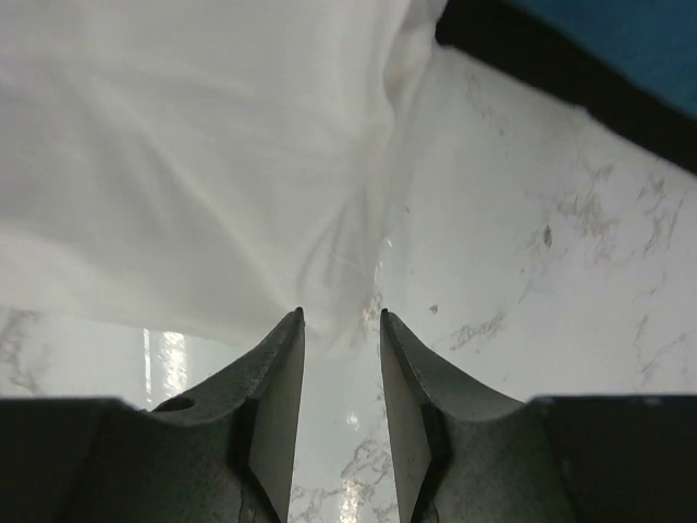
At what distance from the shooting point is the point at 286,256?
23.1 centimetres

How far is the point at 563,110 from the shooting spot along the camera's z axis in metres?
0.24

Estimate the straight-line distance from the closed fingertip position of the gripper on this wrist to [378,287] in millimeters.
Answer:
108

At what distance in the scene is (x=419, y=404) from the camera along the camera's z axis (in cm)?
7.3

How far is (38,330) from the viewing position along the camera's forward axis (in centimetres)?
24.4

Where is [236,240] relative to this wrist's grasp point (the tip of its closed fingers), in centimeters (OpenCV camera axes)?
(-5.8, -3.3, 8.2)

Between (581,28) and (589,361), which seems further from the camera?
(589,361)

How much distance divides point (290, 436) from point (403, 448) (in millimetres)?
34

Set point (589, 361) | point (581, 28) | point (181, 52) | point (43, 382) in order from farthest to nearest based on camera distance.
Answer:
point (589, 361) → point (43, 382) → point (181, 52) → point (581, 28)

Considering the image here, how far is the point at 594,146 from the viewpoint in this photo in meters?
0.25

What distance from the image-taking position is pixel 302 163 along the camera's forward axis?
0.721ft

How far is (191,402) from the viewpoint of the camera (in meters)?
0.07

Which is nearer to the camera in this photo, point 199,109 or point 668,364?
point 199,109

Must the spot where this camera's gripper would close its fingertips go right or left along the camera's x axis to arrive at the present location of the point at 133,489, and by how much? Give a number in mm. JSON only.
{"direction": "left", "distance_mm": 17}

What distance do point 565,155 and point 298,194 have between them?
157mm

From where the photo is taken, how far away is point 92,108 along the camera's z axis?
0.22 meters

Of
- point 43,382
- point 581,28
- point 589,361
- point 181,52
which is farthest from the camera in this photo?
point 589,361

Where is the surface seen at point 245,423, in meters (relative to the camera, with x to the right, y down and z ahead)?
(-0.015, 0.025, 0.065)

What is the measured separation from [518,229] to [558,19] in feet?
0.38

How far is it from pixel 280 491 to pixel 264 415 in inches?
1.22

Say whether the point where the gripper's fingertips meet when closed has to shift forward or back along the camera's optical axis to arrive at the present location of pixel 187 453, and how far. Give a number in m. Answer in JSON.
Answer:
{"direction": "back", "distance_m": 0.100}

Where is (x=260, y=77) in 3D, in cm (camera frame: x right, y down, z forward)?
(-4.5, -9.7, 22.3)

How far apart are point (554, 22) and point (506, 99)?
0.06m

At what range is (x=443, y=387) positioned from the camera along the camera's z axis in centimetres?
8.3

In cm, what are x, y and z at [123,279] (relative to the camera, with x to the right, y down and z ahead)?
(-12.7, 1.0, 24.1)

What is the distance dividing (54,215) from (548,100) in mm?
281

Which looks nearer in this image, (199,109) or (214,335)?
(199,109)
